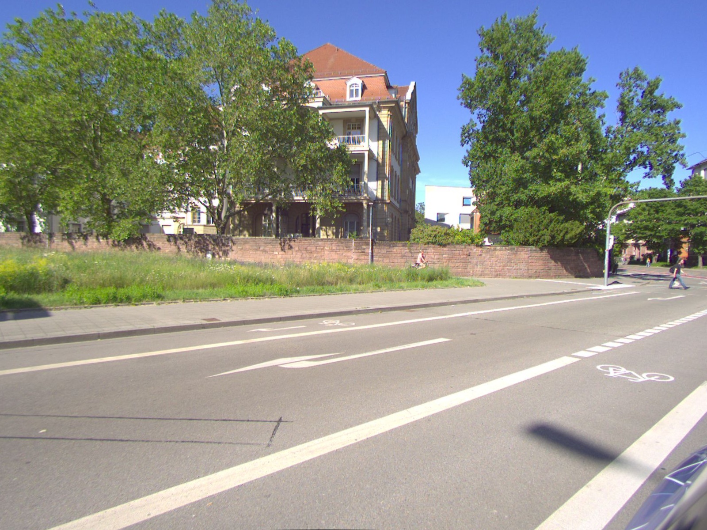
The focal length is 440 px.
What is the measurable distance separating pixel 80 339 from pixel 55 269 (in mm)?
5791

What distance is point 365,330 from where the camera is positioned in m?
9.26

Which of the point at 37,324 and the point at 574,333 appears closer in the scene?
the point at 37,324

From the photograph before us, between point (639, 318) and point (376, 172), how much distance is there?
3225 centimetres

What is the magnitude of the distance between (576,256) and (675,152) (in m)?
9.09

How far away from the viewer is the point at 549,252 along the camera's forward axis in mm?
33472

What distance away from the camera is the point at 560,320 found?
1152cm

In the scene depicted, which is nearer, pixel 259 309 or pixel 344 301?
pixel 259 309

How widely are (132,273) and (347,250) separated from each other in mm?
18522

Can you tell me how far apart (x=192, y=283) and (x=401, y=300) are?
673 centimetres

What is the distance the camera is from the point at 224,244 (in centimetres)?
3190

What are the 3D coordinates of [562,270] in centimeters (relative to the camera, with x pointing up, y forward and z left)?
(-37, 3435, -1584)

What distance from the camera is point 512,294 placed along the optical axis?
1830 centimetres

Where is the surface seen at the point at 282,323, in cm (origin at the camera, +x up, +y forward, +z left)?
(-129, 990, 162)

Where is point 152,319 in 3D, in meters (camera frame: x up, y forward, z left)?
(-1.12, 9.06, 4.27)

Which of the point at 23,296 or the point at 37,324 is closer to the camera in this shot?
the point at 37,324

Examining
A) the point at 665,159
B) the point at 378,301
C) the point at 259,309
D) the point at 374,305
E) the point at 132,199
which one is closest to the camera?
the point at 259,309

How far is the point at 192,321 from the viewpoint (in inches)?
357

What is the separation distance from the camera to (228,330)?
348 inches

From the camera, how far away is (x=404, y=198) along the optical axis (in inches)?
2097

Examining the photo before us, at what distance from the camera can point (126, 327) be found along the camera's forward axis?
8.21m

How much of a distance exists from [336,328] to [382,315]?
8.47 ft

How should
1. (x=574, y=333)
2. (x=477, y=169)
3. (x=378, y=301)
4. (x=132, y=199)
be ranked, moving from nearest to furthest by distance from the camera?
(x=574, y=333)
(x=378, y=301)
(x=132, y=199)
(x=477, y=169)
